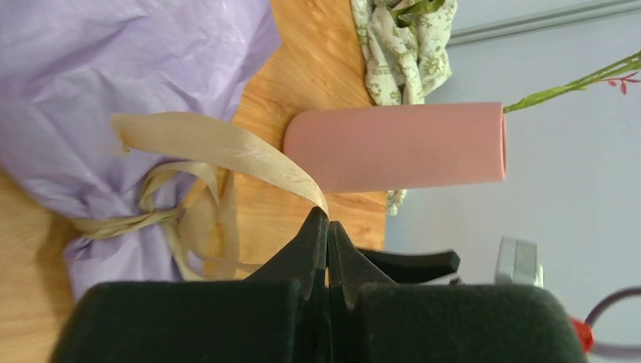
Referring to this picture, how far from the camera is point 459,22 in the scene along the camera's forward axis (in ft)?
2.65

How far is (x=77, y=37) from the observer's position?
212mm

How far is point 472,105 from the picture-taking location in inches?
14.65

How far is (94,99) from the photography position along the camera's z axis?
0.21m

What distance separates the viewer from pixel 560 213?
2.237 ft

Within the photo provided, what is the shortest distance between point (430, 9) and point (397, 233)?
0.50 metres

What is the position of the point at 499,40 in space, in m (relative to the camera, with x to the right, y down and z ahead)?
(0.422, -0.333, 0.796)

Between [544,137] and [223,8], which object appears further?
[544,137]

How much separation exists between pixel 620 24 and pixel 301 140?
28.48 inches

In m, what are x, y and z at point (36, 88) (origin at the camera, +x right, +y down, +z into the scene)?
(-0.158, -0.051, 0.194)

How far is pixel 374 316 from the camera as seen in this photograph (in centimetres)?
3.2

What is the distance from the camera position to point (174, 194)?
0.28 meters

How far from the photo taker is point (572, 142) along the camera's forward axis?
2.261 ft

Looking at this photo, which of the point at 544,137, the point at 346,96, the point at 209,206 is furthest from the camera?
the point at 544,137

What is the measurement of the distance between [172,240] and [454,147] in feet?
0.94

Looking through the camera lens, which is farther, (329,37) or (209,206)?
(329,37)

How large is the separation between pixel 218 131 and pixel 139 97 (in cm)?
13.3

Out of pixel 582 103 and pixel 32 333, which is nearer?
pixel 32 333

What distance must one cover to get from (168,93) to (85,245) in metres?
0.12

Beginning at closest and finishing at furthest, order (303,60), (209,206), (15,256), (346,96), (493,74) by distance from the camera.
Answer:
(15,256) → (209,206) → (303,60) → (346,96) → (493,74)

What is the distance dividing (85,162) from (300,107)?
13.20 inches

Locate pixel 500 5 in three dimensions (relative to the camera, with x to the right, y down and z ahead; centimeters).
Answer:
(39.3, -38.4, 73.7)

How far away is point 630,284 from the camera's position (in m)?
0.61
